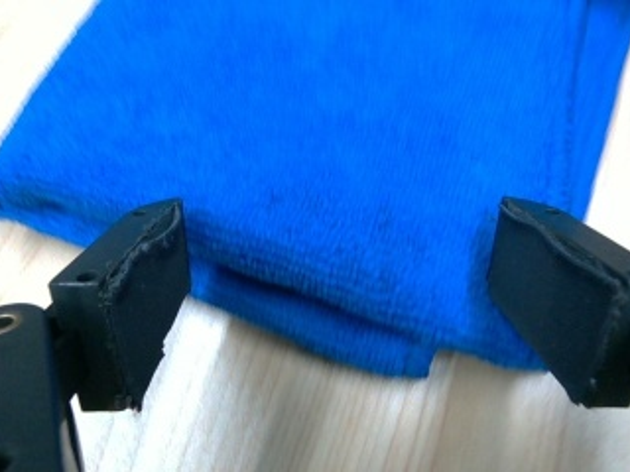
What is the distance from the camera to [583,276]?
6.9 centimetres

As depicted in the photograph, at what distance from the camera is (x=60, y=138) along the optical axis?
0.114 metres

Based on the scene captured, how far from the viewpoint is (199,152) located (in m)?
0.111

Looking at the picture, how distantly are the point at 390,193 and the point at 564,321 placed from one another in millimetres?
48

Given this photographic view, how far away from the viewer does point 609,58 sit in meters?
0.127

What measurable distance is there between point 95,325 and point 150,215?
29 millimetres

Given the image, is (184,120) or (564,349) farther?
(184,120)

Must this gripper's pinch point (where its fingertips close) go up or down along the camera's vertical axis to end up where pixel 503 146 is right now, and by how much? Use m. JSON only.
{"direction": "up", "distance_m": 0.019}

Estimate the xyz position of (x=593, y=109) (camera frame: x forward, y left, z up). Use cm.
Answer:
(12.1, -7.9, 3.6)

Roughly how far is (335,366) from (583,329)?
0.185 ft

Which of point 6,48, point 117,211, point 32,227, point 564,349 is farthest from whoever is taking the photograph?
point 6,48

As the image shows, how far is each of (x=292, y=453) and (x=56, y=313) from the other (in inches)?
2.45

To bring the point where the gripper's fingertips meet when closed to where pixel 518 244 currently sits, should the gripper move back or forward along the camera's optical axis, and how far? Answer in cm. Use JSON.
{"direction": "back", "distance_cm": 2.4}

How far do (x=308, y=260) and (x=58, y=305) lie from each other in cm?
4.9

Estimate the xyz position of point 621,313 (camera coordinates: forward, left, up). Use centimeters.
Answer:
(6.4, -4.6, -1.2)

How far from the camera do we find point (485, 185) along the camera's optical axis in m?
0.104

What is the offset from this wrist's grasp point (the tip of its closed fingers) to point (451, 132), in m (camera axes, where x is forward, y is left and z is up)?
(0.007, -0.033, 0.023)

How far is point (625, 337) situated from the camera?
2.60 inches

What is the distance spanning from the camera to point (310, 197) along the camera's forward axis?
10.4 cm

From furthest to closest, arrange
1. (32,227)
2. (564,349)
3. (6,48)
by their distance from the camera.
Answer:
(6,48) → (32,227) → (564,349)

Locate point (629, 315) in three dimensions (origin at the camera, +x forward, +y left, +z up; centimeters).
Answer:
(6.5, -4.8, -1.2)

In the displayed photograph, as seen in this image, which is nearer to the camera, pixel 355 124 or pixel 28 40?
pixel 355 124

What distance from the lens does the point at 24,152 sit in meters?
0.113

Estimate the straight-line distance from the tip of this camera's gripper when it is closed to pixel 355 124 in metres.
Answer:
0.027

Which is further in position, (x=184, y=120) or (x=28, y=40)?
(x=28, y=40)

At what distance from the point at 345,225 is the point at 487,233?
0.032 meters

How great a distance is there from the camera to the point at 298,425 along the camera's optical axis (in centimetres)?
10.3
